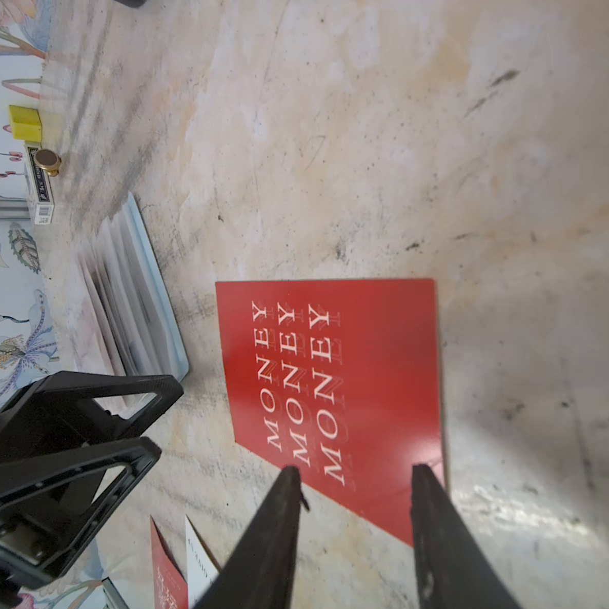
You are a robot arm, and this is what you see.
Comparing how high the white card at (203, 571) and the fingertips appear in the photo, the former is lower.
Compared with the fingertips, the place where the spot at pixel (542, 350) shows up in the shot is higher.
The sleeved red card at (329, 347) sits 0.058 metres from the gripper's fingertips.
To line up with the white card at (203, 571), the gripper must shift left.
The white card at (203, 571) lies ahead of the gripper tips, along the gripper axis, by 0.090 metres.
